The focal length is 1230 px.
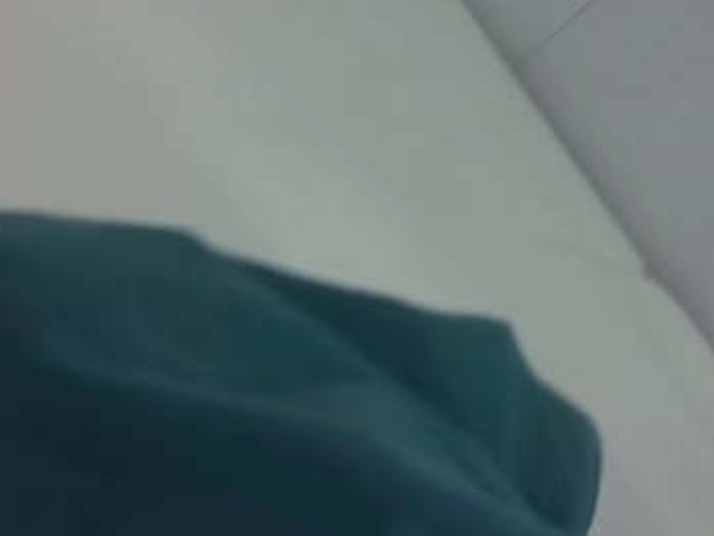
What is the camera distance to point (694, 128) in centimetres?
85.9

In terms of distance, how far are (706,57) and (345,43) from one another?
327 mm

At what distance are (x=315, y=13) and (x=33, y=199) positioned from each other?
340 millimetres

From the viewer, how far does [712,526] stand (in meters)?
0.583

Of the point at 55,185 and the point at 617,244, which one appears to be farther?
the point at 617,244

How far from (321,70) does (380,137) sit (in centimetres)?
4.3

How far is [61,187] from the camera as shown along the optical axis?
1.131 feet

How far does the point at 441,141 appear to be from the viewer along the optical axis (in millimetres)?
661

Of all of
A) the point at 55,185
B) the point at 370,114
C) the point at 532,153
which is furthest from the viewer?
the point at 532,153

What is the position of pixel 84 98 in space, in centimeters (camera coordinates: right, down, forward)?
(-8.7, -5.4, 39.0)

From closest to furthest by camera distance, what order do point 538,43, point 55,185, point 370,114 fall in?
point 55,185 → point 370,114 → point 538,43

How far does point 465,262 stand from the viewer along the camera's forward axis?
56.4 centimetres

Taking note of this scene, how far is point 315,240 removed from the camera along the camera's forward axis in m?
0.454

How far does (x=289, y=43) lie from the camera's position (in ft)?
1.891

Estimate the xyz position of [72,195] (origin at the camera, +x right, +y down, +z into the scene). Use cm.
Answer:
(-8.0, -2.0, 34.7)

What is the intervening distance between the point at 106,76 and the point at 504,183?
33.6 centimetres

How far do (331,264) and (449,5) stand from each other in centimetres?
51.0

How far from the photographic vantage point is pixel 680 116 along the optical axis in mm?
865

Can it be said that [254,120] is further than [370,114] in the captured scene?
No

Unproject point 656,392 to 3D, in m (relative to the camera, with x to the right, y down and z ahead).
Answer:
(0.158, 0.066, 0.660)

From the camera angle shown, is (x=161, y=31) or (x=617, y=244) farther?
(x=617, y=244)

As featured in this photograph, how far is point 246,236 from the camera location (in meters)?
0.411

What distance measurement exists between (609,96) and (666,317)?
192 mm
